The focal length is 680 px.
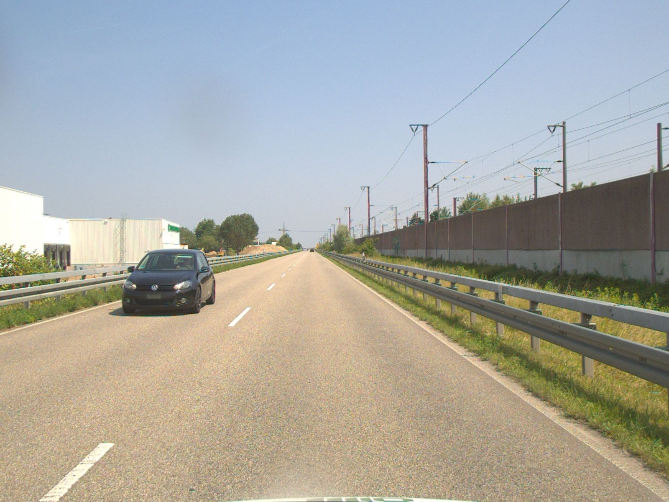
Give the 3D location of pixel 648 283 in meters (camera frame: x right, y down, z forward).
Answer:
(9.43, 0.92, 20.45)

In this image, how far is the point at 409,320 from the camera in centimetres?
1482

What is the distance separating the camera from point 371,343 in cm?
1107

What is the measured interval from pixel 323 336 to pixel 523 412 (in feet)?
18.8

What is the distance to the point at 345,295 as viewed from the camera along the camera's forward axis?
22.7 metres

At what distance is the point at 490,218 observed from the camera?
127 feet

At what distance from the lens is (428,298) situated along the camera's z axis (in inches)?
805

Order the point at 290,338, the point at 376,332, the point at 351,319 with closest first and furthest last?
the point at 290,338, the point at 376,332, the point at 351,319

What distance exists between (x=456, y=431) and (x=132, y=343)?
21.9 ft

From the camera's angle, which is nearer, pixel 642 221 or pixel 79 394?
pixel 79 394

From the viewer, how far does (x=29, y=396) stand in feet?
22.7

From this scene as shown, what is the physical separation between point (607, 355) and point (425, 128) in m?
54.4

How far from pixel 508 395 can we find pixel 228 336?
576cm

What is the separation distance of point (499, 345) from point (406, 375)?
2.31m

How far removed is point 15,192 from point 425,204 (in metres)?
37.5

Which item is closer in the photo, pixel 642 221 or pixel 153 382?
pixel 153 382

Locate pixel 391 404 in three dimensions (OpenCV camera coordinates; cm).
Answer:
(57, 146, 674)

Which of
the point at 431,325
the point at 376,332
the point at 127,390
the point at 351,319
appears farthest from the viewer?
the point at 351,319

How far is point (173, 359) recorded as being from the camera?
9.26 metres

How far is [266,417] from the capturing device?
6316mm

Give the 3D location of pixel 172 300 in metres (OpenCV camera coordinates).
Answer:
(-3.95, 1.15, 16.39)

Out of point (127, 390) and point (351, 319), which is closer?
point (127, 390)

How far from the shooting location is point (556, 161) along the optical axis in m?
60.5
